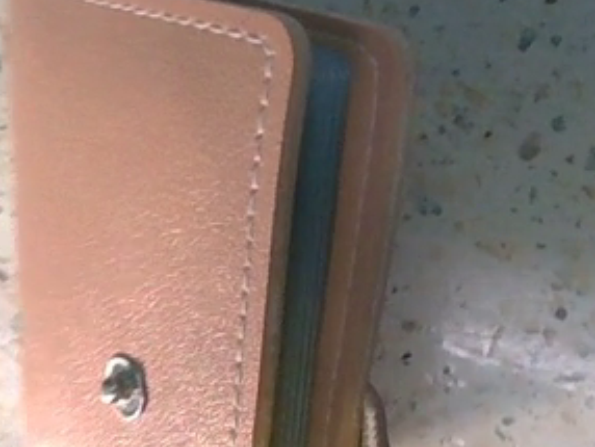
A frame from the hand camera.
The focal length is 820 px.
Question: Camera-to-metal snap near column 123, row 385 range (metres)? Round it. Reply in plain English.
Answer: By my estimate, the metal snap near column 123, row 385 is 0.11 m from the camera.

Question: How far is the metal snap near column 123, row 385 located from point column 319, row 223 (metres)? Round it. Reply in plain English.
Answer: The real-world distance between the metal snap near column 123, row 385 and point column 319, row 223 is approximately 0.04 m.

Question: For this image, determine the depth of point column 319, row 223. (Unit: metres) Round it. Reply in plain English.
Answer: In this image, the depth of point column 319, row 223 is roughly 0.09 m.

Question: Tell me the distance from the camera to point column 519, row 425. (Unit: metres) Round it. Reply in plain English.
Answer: The picture puts point column 519, row 425 at a depth of 0.14 m.

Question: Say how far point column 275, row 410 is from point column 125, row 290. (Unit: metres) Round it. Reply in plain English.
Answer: The distance of point column 275, row 410 from point column 125, row 290 is about 0.03 m.

